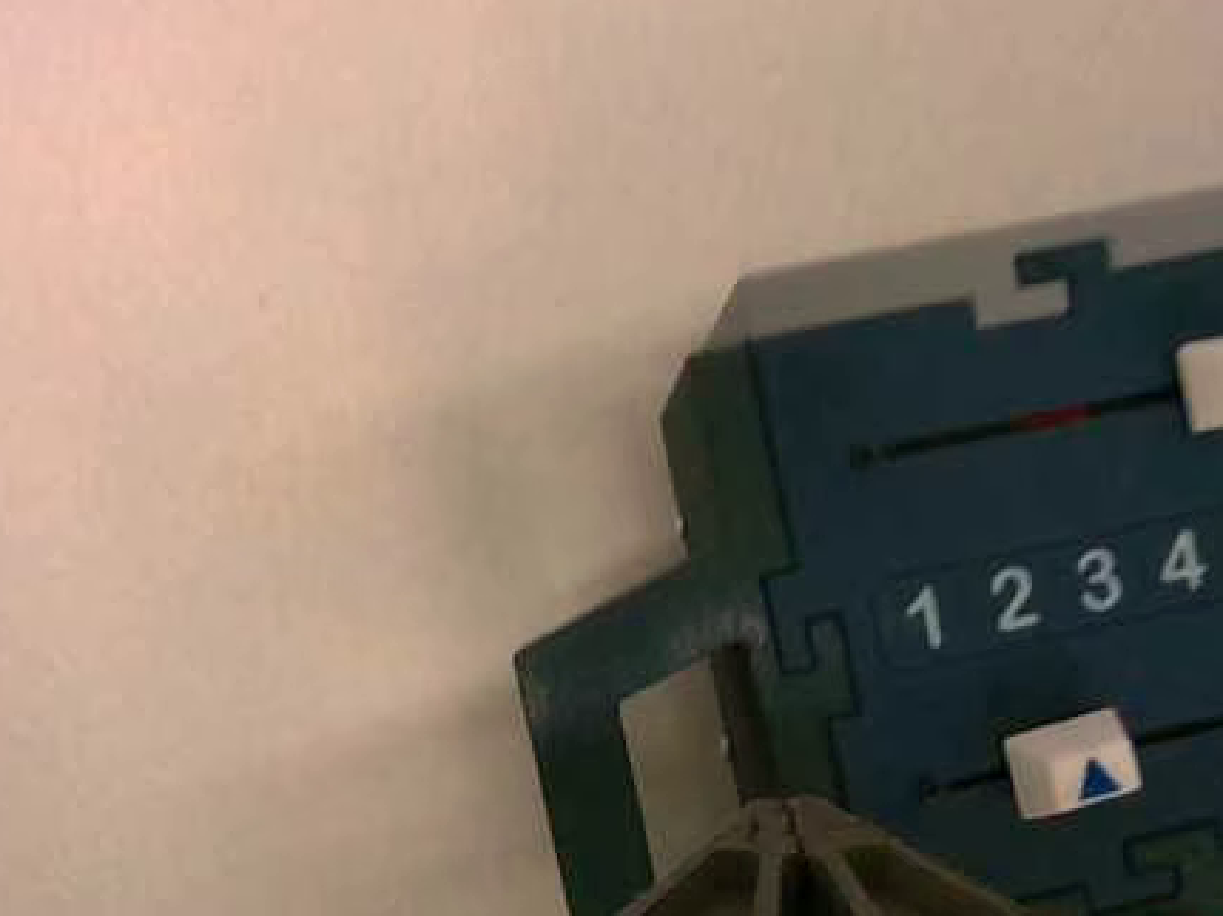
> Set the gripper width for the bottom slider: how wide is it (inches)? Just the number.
0.6
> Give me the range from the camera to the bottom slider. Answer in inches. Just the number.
7.7
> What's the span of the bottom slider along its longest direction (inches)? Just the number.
0.8
